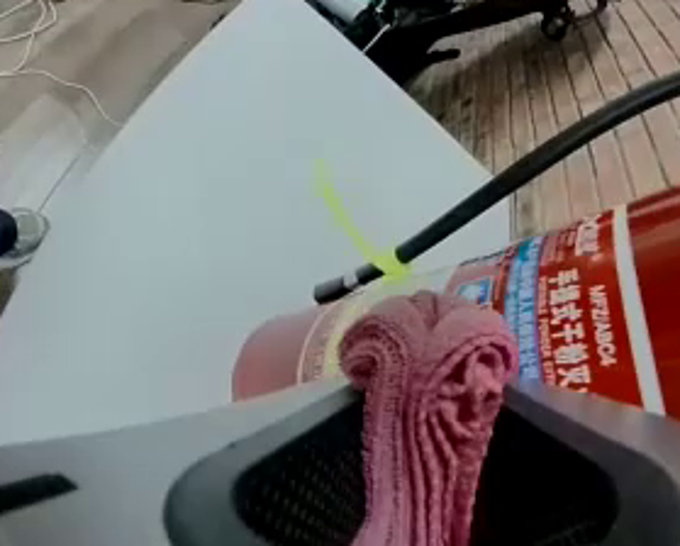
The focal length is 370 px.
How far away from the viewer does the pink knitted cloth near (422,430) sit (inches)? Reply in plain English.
The range from the camera to the pink knitted cloth near (422,430) is 3.3 in.
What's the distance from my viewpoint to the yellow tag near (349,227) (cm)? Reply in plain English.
The depth of the yellow tag near (349,227) is 43.5 cm.
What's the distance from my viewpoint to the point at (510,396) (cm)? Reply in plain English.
In this image, the depth of the point at (510,396) is roughly 8.3 cm.
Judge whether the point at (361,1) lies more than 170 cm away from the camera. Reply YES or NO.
NO
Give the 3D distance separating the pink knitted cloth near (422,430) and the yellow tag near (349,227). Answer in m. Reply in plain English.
Straight-line distance, the pink knitted cloth near (422,430) to the yellow tag near (349,227): 0.363 m.
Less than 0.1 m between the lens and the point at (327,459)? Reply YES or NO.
YES
